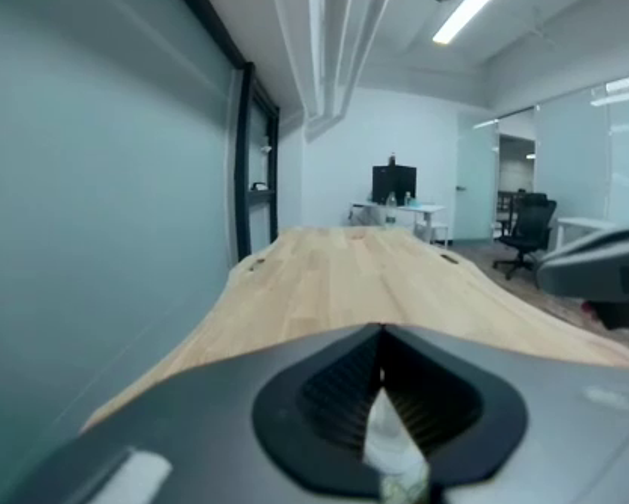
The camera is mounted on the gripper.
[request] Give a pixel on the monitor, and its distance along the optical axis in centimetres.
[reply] 394,186, 234 cm
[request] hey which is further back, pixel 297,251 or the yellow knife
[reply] Yellow knife not found.
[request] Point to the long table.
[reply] 359,273
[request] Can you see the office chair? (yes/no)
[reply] Yes.
